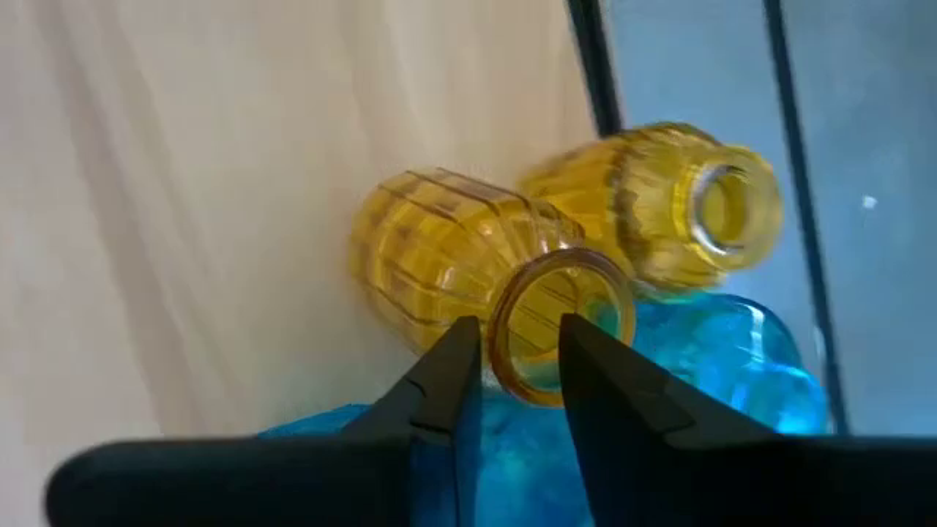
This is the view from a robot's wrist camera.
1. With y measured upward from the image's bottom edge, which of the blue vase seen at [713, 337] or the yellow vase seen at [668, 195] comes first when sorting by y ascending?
the blue vase
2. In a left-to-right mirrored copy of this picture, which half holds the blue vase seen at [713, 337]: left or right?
left
